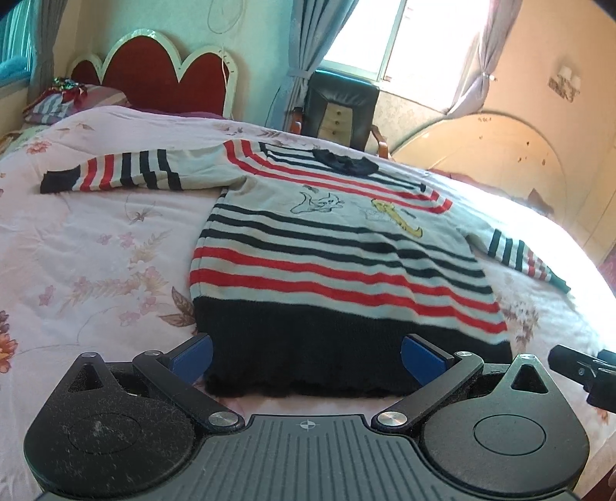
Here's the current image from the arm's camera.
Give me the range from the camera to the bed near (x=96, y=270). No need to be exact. 25 centimetres.
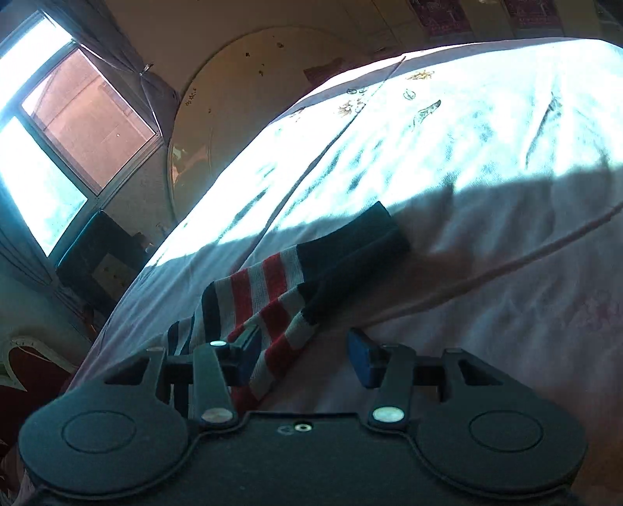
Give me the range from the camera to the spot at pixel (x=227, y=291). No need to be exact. 21 centimetres.
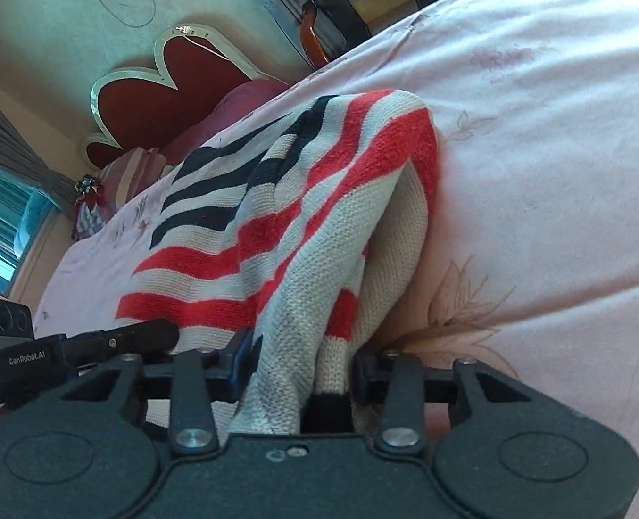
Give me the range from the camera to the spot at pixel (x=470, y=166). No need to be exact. 16 centimetres.
